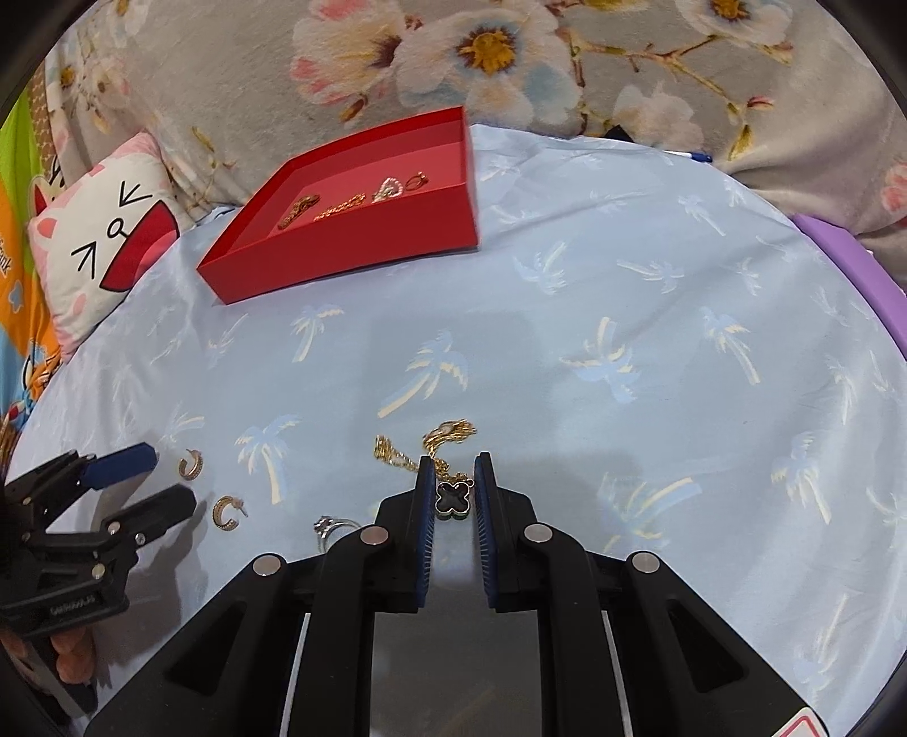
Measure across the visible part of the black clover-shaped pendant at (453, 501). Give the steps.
Real size ≈ 1.3 cm
Opposite edges: (453, 482), (453, 517)
Size in pixels = 517 − 482 = 35 px
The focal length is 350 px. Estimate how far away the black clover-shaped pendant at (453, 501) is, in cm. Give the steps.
Depth = focal length × real size / size in pixels = 350 × 1.3 / 35 = 13.0 cm
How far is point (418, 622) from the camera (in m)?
0.101
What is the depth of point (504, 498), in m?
0.095
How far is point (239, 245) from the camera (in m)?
0.289
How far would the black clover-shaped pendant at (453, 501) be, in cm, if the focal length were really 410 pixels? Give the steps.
Depth = focal length × real size / size in pixels = 410 × 1.3 / 35 = 15.2 cm
